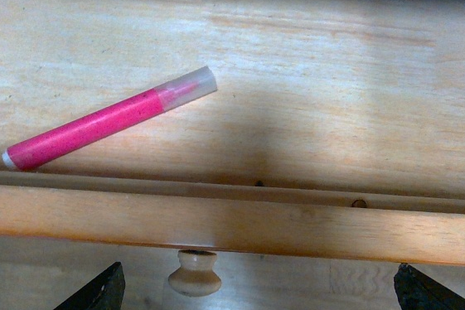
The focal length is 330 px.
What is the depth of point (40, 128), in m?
0.206
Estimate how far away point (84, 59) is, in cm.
21.5
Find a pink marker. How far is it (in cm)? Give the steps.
Location: (31, 153)
Endpoints: (6, 163), (214, 78)
Size in the image = √((214 − 6)² + (163 − 78)²) = 225 px
True size ≈ 13.8 cm
Distance = focal length × true size ÷ size in the image = 330 × 13.8 ÷ 225 = 20.2 cm
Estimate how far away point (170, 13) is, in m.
0.221
